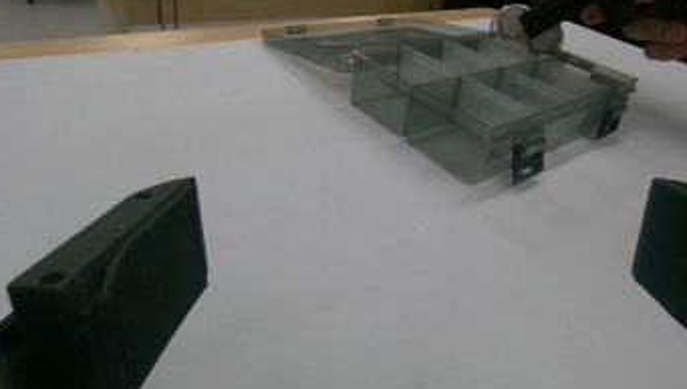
what's the real distance the point at x=125, y=331 to the case near x=490, y=93 Answer: 26.9cm
what's the real distance the point at x=95, y=103 to the point at x=184, y=35 Answer: 20.8cm
what's the real distance the point at x=1, y=170 to the point at x=448, y=281 Answer: 23.4cm
